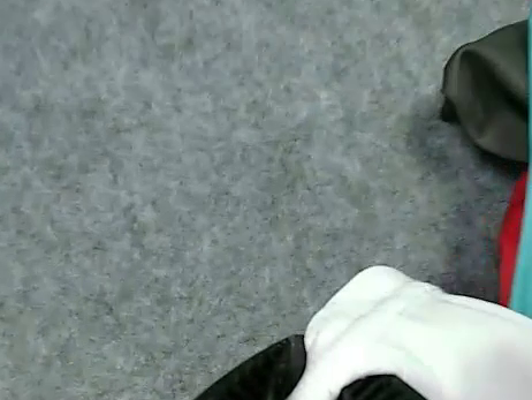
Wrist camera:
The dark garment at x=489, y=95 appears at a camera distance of 19.8 centimetres.
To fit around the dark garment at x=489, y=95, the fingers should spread 3.0 centimetres.
